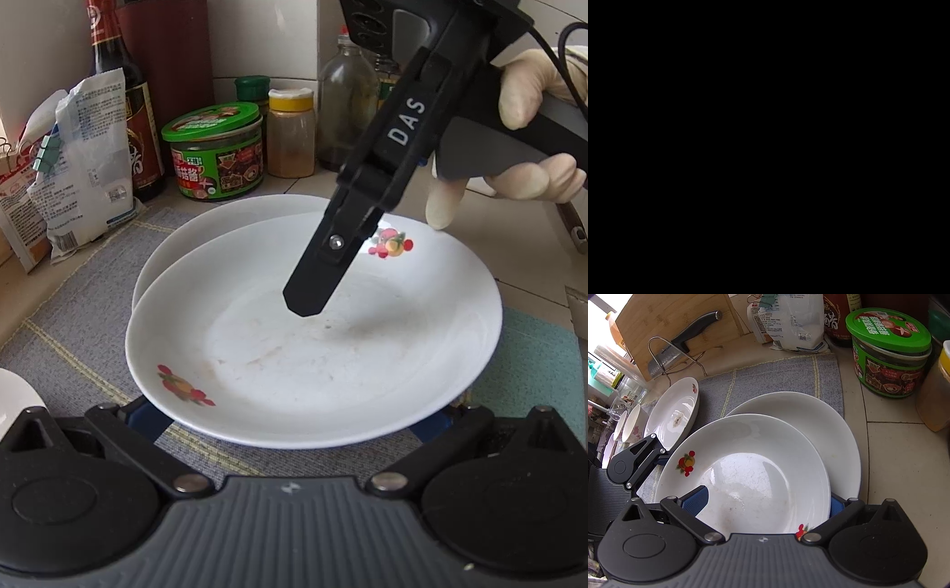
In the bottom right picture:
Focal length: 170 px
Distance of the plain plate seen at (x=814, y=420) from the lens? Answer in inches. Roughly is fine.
6 inches
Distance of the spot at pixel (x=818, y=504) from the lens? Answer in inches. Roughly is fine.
4 inches
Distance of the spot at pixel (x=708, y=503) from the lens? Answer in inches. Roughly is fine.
6 inches
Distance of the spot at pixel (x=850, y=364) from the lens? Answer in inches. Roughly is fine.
8 inches
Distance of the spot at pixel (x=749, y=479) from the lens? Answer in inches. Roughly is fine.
6 inches
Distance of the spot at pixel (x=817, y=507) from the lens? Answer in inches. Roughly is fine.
4 inches
